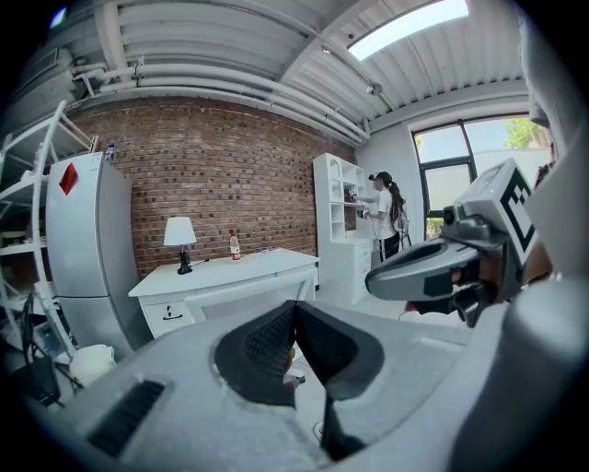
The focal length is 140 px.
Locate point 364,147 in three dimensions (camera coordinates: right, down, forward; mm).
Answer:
(1422, -1727, 2370)

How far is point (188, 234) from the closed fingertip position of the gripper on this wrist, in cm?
95.0

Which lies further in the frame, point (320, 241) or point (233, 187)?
point (320, 241)

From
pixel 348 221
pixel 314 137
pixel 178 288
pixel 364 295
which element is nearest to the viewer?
pixel 178 288

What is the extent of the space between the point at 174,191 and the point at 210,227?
1.618 ft

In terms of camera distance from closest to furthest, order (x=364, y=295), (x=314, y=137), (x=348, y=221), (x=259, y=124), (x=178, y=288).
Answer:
(x=178, y=288) < (x=259, y=124) < (x=364, y=295) < (x=314, y=137) < (x=348, y=221)

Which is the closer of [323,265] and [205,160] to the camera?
[205,160]

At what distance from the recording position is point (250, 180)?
1442 millimetres

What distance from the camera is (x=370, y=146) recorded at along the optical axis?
227.1 cm

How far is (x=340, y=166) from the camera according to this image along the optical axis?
69.94 inches

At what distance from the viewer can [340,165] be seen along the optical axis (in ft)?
5.84

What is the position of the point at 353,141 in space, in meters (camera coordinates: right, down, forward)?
(1.142, -1.750, 2.272)

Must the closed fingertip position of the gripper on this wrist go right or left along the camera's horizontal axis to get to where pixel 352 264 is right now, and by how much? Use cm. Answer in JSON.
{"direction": "right", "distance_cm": 64.8}

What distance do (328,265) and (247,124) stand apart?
203.8cm

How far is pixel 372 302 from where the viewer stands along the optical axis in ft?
4.82

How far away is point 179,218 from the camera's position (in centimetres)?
73.0

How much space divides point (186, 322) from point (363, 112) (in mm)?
3433

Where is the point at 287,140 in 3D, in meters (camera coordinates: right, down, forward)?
(-0.091, -1.244, 1.678)

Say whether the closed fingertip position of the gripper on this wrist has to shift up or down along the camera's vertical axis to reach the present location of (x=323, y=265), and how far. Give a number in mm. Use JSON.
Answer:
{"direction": "down", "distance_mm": 408}

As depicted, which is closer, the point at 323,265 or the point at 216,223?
the point at 216,223

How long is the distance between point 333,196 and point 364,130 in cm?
168.6

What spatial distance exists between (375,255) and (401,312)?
818mm

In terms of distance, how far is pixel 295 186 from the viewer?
1768 millimetres

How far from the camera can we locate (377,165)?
2.25 metres

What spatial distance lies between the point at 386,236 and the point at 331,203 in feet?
2.63

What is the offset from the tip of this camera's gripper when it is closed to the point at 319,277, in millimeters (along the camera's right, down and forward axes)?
(360, 591, 1830)

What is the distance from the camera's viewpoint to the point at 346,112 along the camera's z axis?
191.5 centimetres
